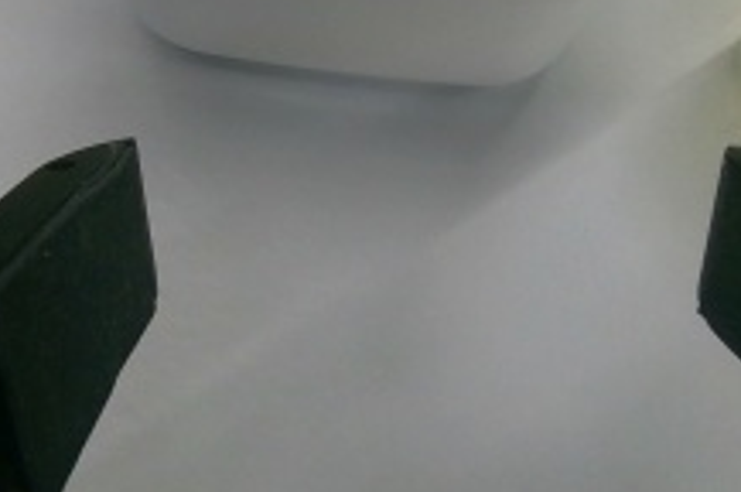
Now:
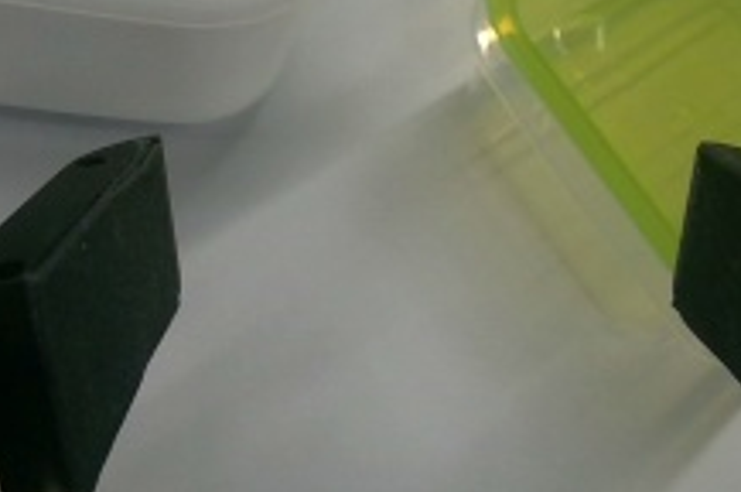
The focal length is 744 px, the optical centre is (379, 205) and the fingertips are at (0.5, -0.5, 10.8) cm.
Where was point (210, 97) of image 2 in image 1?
[515, 59]
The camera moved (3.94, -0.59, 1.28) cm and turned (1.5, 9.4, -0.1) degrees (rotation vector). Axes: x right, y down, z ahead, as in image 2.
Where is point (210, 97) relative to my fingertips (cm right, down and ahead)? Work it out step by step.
Same point in image 1: (515, 59)
Lens distortion: small
With the camera's turn undone = (515, 59) rotated by (-1.5, -9.4, 0.1) degrees = (391, 81)
Disparity in x = 391 − 210 = 181 px
Pixels from centre = 391 − 379 = 12 px
Depth = (focal length × move right − pixels from centre × move ahead) / disparity = (744 × 3.94 − 12 × 1.28) / 181 = (2931.36 − 15.36) / 181 = 2916 / 181 = 16.1 cm
Right of the camera = (x − centre x) × depth / focal length = (210 − 379) × 16.1 / 744 = -3.7 cm
Down from the camera = (y − centre y) × depth / focal length = (97 − 205) × 16.1 / 744 = -2.3 cm
Offset = (right, down, depth) − fingertips = (-3.7, -2.3, 16.1) − (0.5, -0.5, 10.8) = (-4.2, -1.8, 5.3) cm
Is that point where the fingertips would close? no
